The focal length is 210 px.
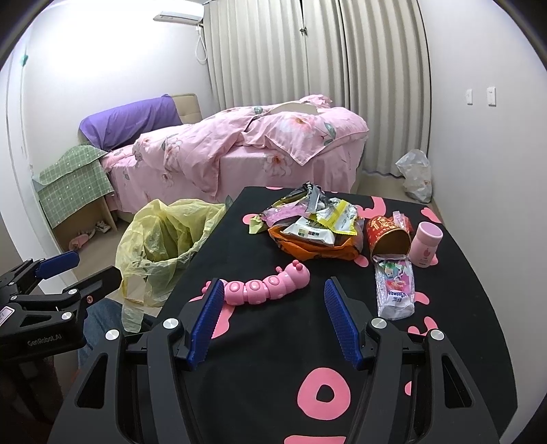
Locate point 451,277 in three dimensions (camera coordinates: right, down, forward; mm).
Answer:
(322, 86, 276)

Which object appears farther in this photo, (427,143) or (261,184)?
(427,143)

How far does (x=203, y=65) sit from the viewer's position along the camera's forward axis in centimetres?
221.3

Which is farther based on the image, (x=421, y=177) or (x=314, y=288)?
(x=421, y=177)

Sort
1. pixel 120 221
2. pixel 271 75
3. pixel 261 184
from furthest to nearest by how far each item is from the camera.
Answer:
pixel 271 75
pixel 120 221
pixel 261 184

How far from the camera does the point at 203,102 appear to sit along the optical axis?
2.44m

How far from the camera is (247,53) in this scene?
76.41 inches

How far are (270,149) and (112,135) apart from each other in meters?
1.75

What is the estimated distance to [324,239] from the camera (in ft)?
0.96

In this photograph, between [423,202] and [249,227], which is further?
[423,202]

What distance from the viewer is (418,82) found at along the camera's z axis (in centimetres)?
134.5

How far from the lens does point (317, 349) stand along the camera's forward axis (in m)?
0.21

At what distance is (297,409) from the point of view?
14.9 centimetres

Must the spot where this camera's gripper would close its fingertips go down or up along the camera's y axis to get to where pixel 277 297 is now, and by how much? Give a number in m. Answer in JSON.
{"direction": "down", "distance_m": 0.050}

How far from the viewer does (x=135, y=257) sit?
37.4 centimetres

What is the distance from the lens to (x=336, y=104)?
1.90 m

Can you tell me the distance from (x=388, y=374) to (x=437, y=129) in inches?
84.71

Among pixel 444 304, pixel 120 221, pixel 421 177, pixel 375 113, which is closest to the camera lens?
pixel 444 304

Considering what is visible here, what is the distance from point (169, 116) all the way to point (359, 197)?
7.511 feet

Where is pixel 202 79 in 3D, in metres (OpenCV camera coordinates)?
(-0.999, -2.119, 2.297)

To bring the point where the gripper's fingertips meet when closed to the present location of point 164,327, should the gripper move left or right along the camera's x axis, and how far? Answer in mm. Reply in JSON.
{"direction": "left", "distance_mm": 44}

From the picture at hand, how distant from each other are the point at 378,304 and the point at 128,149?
6.116 feet

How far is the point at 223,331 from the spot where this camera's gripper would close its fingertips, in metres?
0.14

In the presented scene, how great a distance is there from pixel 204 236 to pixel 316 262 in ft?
0.74

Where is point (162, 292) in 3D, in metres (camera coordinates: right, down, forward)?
(-0.207, 0.116, 0.342)

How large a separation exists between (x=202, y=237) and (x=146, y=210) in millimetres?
203

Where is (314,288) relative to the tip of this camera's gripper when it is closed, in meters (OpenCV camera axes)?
(0.055, 0.045, 0.154)
